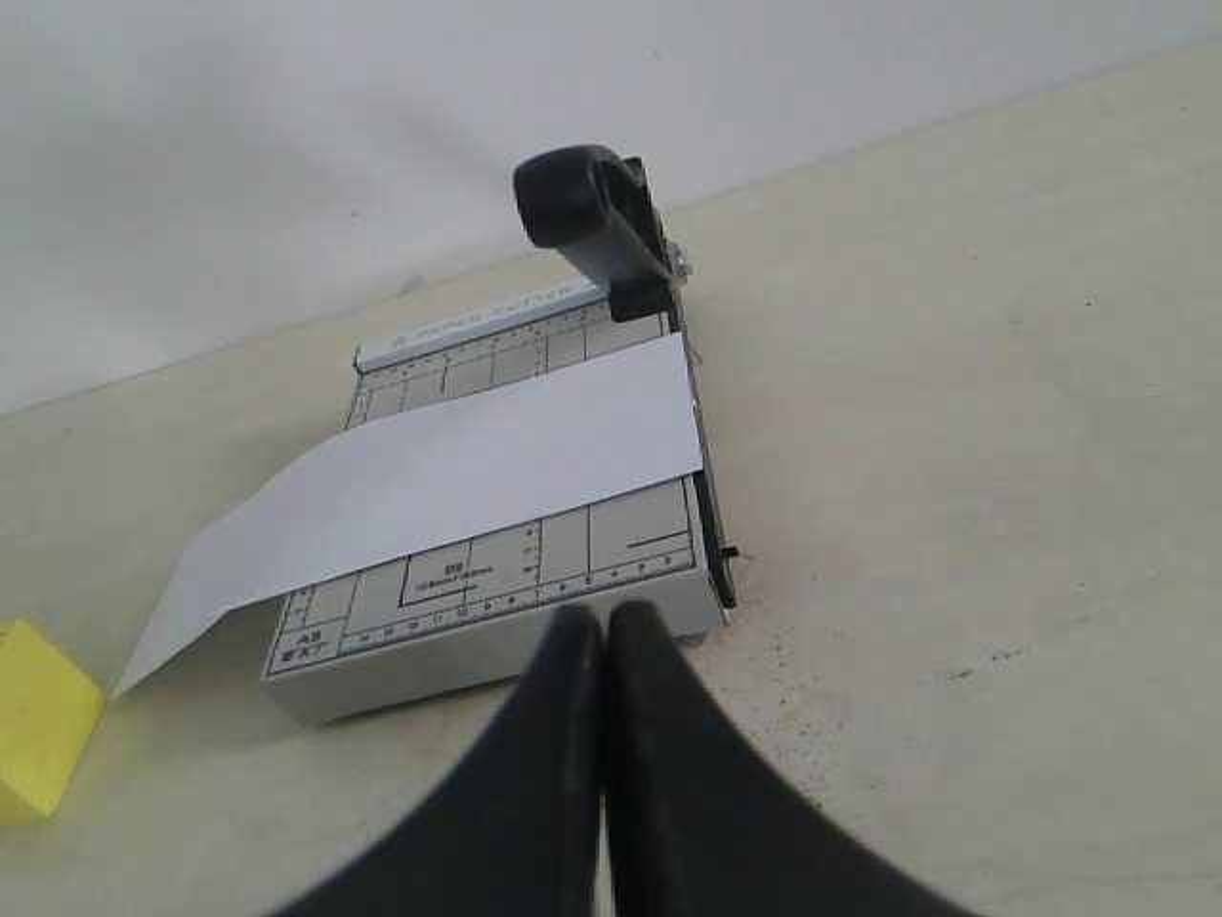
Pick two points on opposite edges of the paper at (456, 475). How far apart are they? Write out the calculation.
True size ≈ 25.5 cm
Edge pixels: (169, 587), (689, 386)
Size in pixels = √((689 − 169)² + (587 − 386)²) = 557 px
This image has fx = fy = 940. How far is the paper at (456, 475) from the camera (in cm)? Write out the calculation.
Depth = focal length × true size ÷ size in pixels = 940 × 25.5 ÷ 557 = 43.0 cm
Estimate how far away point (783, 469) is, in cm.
40.7
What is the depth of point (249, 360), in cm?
66.4
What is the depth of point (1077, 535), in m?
0.333
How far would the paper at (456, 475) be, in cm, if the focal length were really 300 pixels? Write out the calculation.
Depth = focal length × true size ÷ size in pixels = 300 × 25.5 ÷ 557 = 13.7 cm
